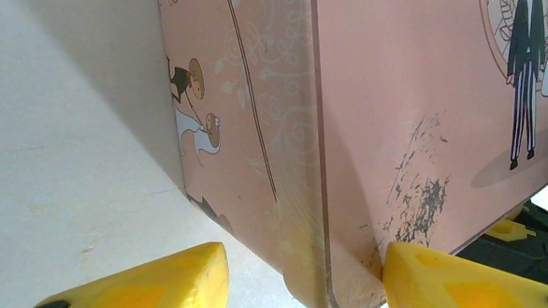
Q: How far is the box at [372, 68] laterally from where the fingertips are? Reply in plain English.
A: In the left-right direction, the box is displaced from the claw by 0.015 m to the right.
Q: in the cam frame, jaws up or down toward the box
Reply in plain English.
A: To point right at the box, the image-frame shift for the gripper is up.
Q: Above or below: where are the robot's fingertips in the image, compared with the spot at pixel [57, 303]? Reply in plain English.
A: The robot's fingertips appear above the spot at pixel [57, 303] in the image.
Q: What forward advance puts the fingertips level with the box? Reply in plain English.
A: The approach depth from the fingertips to the box is about 0.013 m.
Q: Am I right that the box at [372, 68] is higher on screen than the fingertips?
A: Yes.
